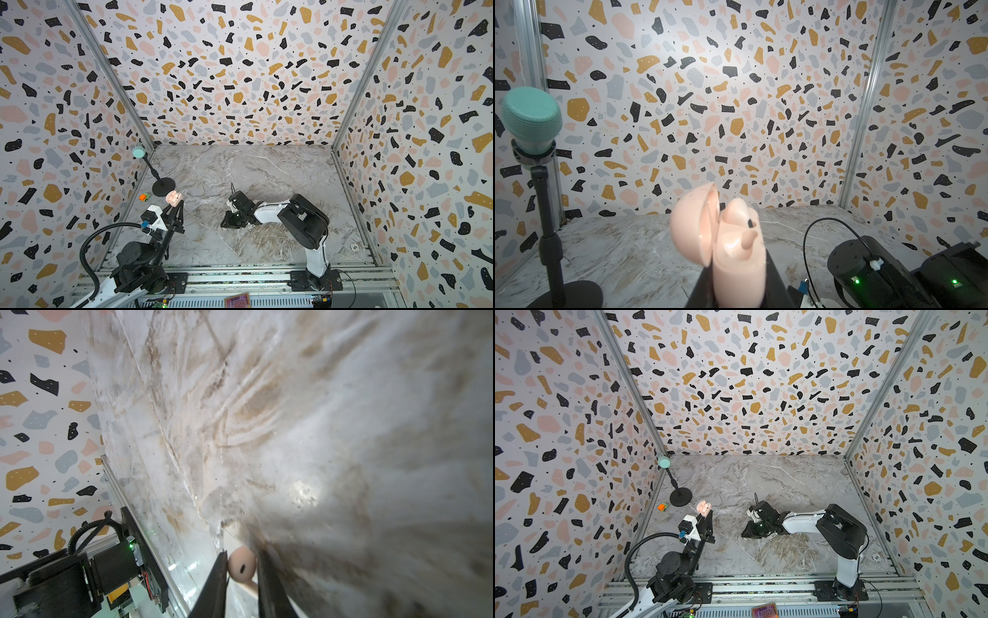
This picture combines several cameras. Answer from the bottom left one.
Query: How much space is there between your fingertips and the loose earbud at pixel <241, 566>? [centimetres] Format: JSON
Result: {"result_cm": 0.4}
